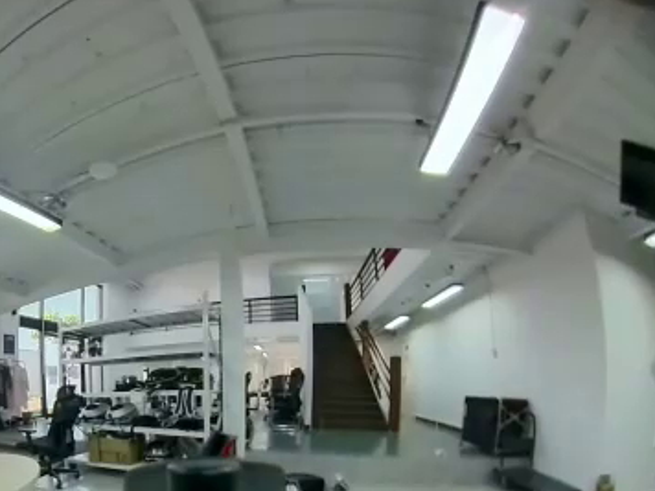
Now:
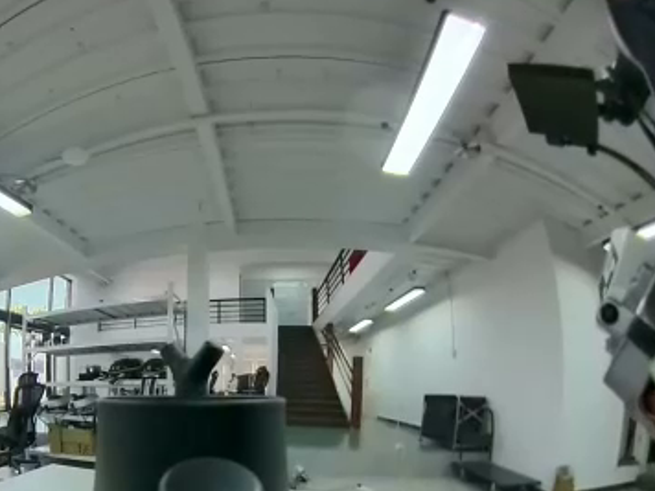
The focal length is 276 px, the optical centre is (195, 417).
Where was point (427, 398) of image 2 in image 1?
[468, 400]
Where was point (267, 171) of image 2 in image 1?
[299, 173]
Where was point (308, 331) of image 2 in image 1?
[342, 329]
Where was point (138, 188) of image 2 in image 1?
[167, 196]
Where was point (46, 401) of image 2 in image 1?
[84, 412]
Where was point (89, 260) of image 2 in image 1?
[120, 269]
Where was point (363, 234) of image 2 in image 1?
[398, 232]
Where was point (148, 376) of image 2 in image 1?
[184, 386]
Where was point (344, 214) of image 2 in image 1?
[379, 212]
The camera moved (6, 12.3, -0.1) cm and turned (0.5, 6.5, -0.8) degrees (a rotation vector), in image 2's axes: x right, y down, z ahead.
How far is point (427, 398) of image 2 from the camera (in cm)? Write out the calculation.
In image 1: (468, 400)
Lens distortion: too large to triangulate
Depth by eye ≈ 331.9 cm
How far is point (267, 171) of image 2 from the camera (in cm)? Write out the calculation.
In image 1: (299, 173)
Lens distortion: too large to triangulate
Depth by eye ≈ 193.9 cm
